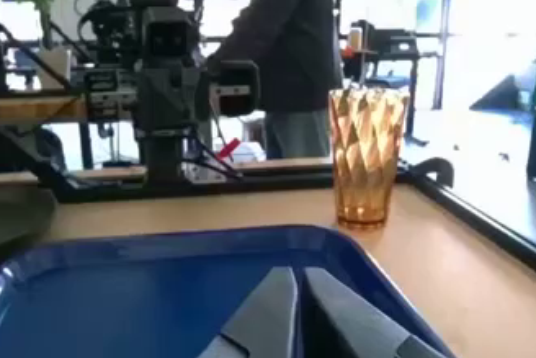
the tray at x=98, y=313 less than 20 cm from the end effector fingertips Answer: no
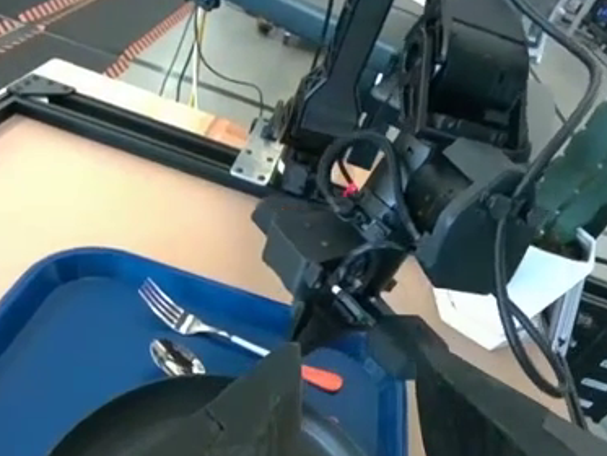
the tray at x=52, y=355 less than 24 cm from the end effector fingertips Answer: no
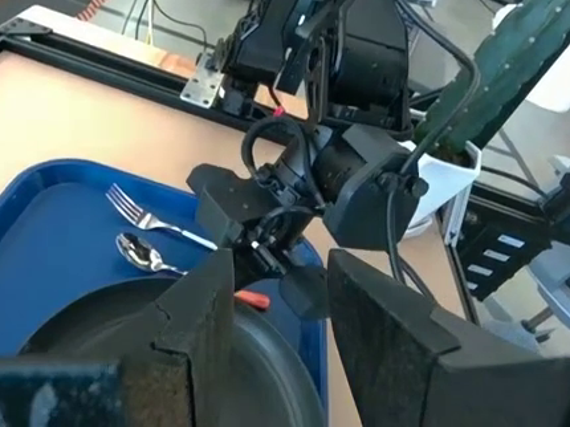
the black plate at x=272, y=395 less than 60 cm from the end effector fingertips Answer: yes
